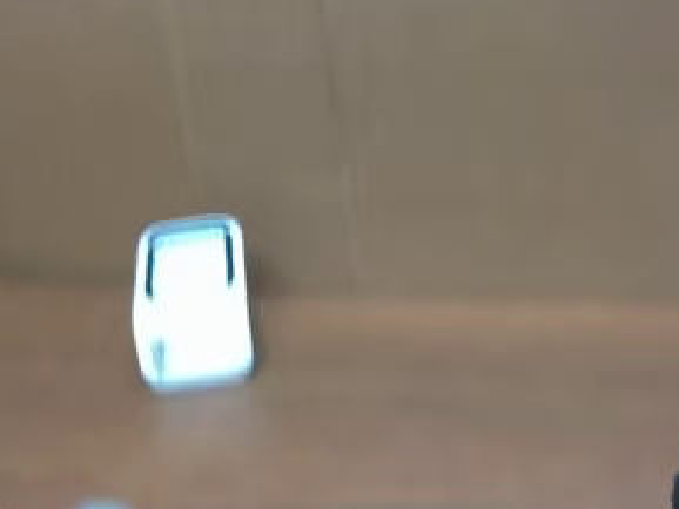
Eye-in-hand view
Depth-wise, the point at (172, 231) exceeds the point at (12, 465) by 12.0 cm.
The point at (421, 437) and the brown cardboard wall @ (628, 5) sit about 34.5 cm from each other.
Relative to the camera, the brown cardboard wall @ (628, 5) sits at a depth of 55.2 cm.
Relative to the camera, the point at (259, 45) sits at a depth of 63.5 cm.
